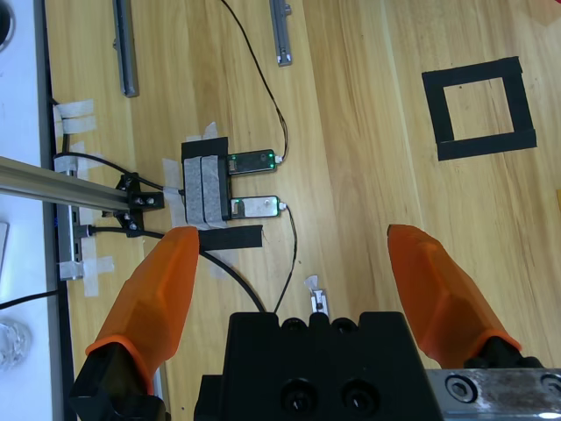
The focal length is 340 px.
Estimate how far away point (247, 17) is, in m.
0.409
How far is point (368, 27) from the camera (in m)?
0.393
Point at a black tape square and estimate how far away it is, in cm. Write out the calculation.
Pixel: (507, 69)
Endpoints: (431, 118), (527, 101)
Span in pixels = √((527 − 431)² + (118 − 101)²) = 97 px
Real span ≈ 10.2 cm
Depth = focal length × real span ÷ span in pixels = 340 × 10.2 ÷ 97 = 35.8 cm
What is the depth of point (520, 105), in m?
0.367
